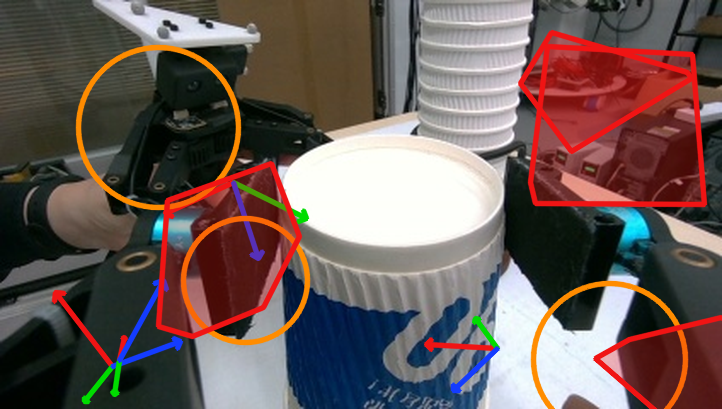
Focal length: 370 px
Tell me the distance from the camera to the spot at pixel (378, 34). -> 2.002m
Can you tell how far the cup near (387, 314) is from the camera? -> 0.081m
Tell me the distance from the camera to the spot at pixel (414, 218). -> 0.087m
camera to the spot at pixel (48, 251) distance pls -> 0.286m
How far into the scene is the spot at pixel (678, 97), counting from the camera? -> 2.008m
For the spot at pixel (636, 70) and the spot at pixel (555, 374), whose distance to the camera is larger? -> the spot at pixel (636, 70)
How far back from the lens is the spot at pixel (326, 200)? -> 0.092m
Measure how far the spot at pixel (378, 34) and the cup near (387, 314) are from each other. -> 2.140m
